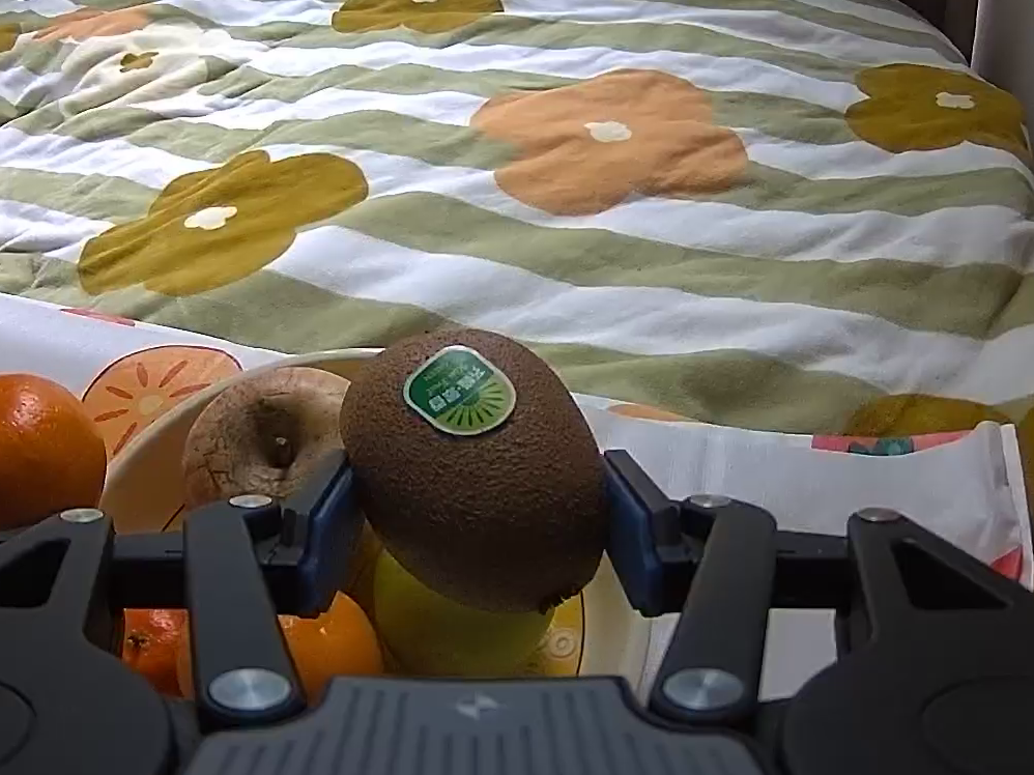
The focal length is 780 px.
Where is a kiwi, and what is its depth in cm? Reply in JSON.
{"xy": [494, 517], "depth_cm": 11.7}
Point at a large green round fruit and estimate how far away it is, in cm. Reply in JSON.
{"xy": [425, 630], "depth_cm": 20.1}
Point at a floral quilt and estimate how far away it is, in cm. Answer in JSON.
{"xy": [742, 195], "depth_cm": 69.7}
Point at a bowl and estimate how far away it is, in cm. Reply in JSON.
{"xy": [598, 634], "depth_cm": 21.7}
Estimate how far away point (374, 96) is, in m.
0.889
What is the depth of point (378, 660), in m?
0.199
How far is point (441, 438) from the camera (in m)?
0.122
